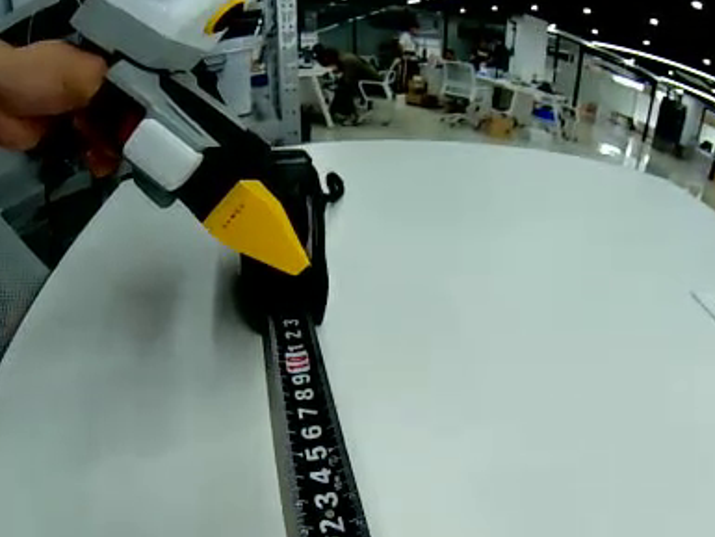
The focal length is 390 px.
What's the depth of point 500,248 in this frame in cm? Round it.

30 centimeters.

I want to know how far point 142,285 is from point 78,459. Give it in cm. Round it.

14 centimeters.

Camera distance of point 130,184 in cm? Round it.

47 centimeters.

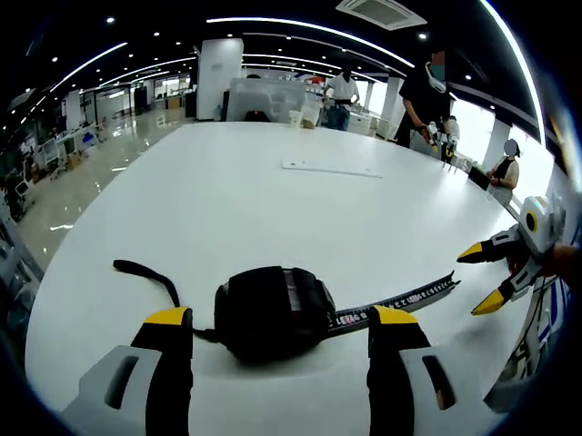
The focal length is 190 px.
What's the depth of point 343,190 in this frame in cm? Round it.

40 centimeters.

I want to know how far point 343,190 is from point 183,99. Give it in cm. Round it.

593 centimeters.

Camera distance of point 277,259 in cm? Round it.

24 centimeters.

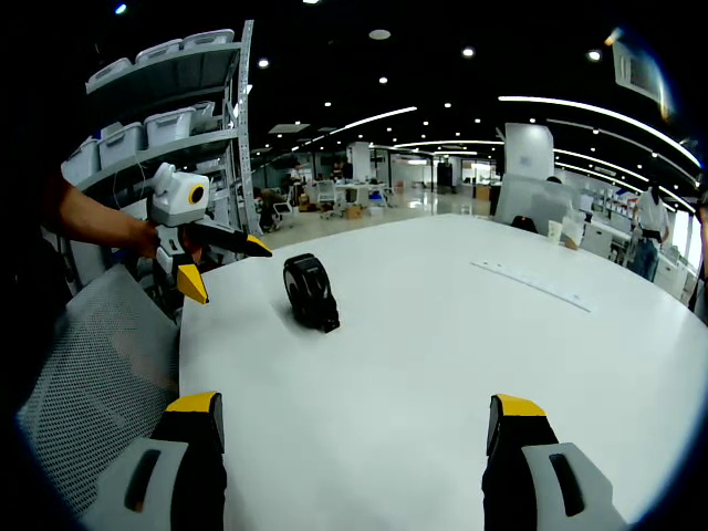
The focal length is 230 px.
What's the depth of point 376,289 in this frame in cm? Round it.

39 centimeters.

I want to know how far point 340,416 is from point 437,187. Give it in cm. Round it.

572 centimeters.

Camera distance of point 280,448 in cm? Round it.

15 centimeters.

